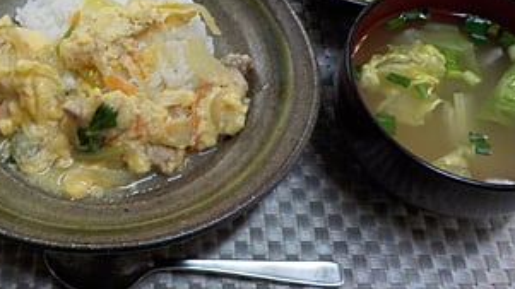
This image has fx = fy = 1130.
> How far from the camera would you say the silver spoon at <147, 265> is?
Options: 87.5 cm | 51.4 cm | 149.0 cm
51.4 cm
